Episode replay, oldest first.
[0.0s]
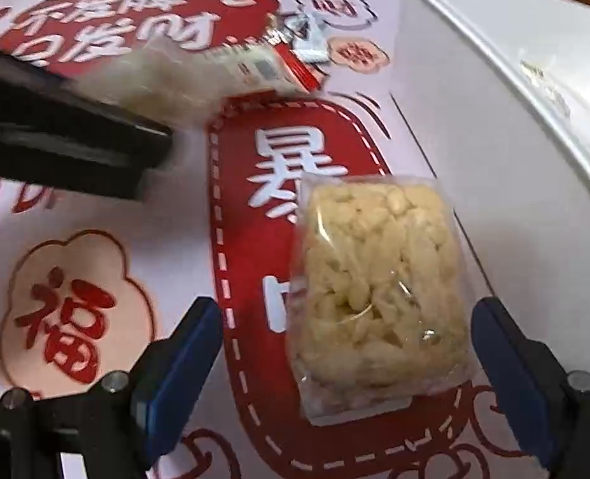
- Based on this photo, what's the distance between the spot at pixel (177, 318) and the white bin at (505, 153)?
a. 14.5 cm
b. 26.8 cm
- a. 14.5 cm
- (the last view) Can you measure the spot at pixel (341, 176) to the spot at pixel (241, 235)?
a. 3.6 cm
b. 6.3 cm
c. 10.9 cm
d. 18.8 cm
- b. 6.3 cm
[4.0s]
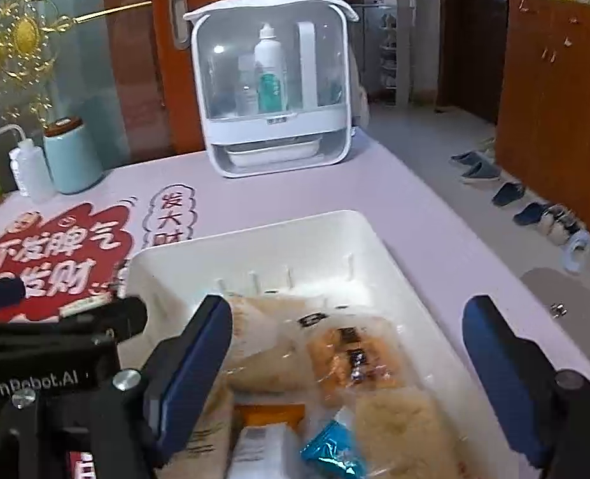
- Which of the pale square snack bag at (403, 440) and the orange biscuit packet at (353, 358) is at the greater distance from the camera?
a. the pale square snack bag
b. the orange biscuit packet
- b. the orange biscuit packet
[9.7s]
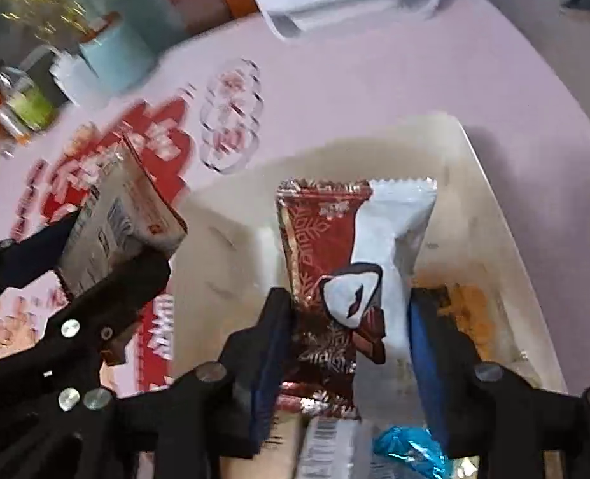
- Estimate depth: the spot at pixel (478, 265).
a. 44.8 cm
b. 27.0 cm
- b. 27.0 cm
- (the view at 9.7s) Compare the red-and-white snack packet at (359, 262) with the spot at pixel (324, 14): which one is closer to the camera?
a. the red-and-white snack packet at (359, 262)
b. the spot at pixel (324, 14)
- a. the red-and-white snack packet at (359, 262)
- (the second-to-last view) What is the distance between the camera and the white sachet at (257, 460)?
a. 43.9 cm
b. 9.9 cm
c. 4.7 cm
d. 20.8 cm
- d. 20.8 cm
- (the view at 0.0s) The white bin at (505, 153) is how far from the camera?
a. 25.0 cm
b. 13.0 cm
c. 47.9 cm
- b. 13.0 cm
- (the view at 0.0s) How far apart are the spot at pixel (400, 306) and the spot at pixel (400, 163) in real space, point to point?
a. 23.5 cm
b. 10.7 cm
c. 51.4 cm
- b. 10.7 cm
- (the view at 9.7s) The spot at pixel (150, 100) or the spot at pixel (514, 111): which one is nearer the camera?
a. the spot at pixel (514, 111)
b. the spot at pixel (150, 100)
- a. the spot at pixel (514, 111)
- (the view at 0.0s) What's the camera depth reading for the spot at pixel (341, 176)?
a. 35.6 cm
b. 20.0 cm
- b. 20.0 cm
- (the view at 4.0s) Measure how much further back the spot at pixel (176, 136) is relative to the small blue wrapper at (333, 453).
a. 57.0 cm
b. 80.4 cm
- a. 57.0 cm
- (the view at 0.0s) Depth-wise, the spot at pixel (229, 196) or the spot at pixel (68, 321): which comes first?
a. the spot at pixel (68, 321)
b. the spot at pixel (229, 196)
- a. the spot at pixel (68, 321)
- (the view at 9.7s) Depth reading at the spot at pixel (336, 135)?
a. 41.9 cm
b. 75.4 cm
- a. 41.9 cm
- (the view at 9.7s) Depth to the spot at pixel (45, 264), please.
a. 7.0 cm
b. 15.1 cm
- b. 15.1 cm
